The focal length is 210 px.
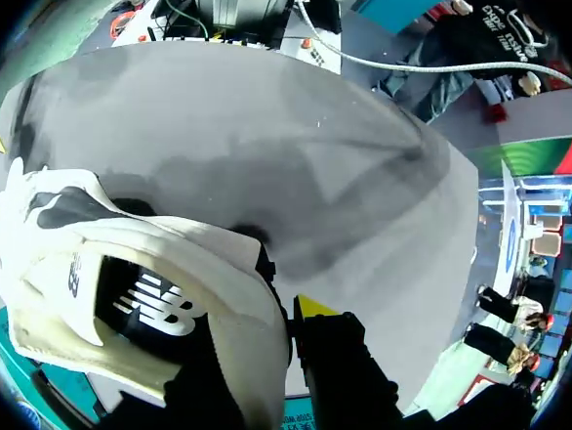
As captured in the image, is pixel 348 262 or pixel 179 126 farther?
pixel 348 262

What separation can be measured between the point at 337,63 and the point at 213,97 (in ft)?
1.714

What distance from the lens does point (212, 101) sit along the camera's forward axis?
25.0cm

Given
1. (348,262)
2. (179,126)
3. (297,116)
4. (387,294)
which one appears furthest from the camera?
(387,294)

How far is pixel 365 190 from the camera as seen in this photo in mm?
317

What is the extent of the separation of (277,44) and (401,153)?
1.700ft

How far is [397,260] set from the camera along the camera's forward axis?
1.119 feet

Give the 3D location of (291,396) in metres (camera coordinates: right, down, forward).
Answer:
(0.009, 0.352, 0.287)

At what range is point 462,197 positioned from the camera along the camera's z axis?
0.419 meters

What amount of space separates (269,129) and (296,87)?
3.58 inches

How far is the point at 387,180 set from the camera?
33.1 centimetres

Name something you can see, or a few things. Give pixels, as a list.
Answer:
- heel collar (50, 287)

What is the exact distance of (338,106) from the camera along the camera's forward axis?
11.94 inches

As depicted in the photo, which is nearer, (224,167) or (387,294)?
(224,167)

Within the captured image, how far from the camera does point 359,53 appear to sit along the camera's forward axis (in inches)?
47.83

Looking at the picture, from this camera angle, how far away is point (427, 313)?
1.259ft

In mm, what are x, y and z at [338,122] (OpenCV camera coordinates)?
(84, -149, 303)

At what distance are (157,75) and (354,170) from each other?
35.5 centimetres
